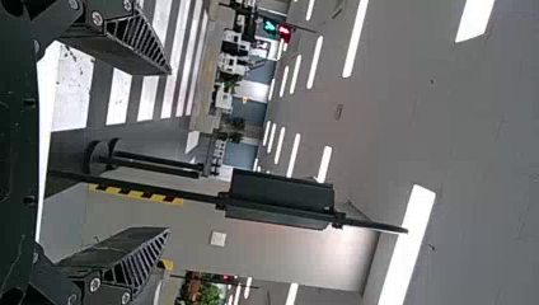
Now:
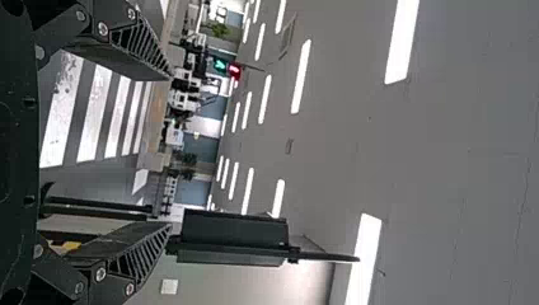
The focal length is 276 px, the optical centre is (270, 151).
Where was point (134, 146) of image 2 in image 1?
[186, 108]
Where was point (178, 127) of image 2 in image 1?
[227, 91]
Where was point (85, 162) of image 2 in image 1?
[145, 121]
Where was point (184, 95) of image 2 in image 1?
[234, 59]
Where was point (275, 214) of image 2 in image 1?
[320, 179]
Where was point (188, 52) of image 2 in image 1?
[238, 14]
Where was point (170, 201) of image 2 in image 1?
[219, 162]
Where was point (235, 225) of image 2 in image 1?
[281, 187]
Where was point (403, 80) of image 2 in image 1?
[480, 37]
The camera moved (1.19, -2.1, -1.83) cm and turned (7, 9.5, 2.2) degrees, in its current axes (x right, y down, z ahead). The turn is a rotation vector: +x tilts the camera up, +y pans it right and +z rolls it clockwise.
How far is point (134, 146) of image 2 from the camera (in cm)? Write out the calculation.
In image 1: (186, 108)
Lens distortion: small
Corrected for the turn = (186, 108) rotated by (-7, -9.5, -2.2) degrees = (133, 145)
Disparity in x = 133 − 134 = -1 px, too small to triangulate
Estimated depth ≈ 499.5 cm
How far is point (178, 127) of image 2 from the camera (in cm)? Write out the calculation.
In image 1: (227, 91)
Lens distortion: small
Corrected for the turn = (227, 91) rotated by (-7, -9.5, -2.2) degrees = (178, 127)
Disparity in x = 178 − 178 = 0 px, too small to triangulate
Estimated depth ≈ 688.2 cm
